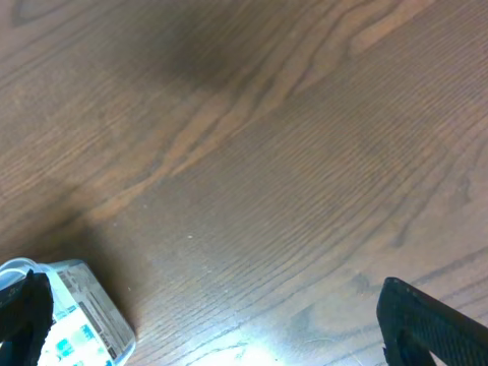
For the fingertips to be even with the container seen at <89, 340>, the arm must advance 12.3 centimeters.
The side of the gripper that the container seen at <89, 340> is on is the left.
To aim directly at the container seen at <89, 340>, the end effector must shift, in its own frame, down.
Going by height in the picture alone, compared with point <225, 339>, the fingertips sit higher.
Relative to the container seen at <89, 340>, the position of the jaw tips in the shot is higher.
